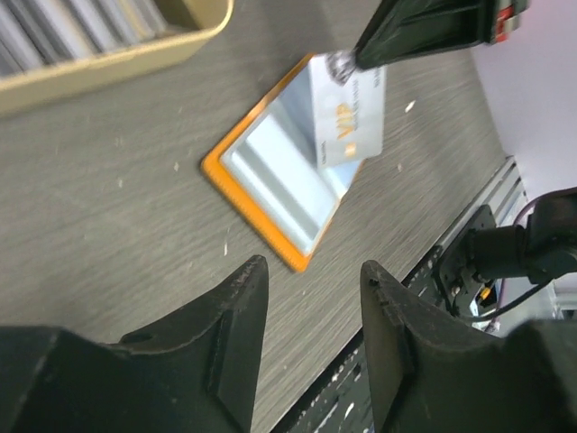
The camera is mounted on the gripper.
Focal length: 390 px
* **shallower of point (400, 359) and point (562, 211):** point (400, 359)
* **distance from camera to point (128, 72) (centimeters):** 20.8
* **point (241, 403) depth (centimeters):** 9.7
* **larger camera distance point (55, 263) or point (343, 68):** point (343, 68)
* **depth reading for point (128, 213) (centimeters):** 21.3
